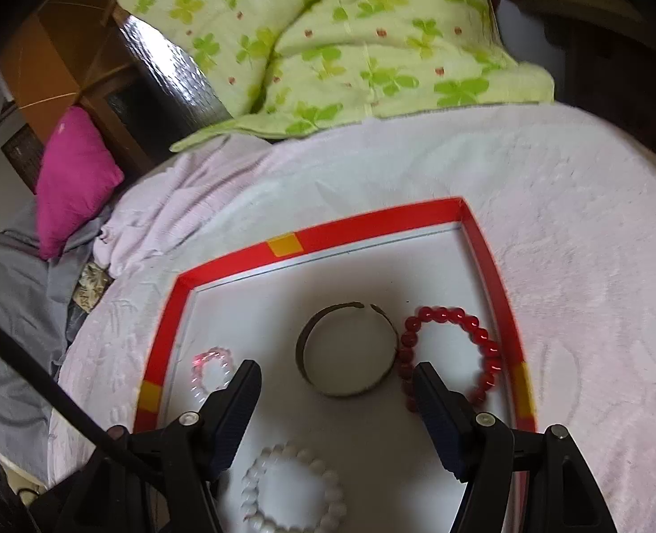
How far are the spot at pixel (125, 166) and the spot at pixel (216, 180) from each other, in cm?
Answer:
Roughly 50.7 cm.
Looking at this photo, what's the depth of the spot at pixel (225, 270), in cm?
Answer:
Roughly 23.9 cm.
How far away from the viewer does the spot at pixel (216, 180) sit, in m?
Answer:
Roughly 0.385 m.
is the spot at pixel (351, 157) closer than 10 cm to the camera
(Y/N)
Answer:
N.
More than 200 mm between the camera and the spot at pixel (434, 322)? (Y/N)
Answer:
N.
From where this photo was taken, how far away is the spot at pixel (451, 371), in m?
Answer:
Roughly 0.128 m.
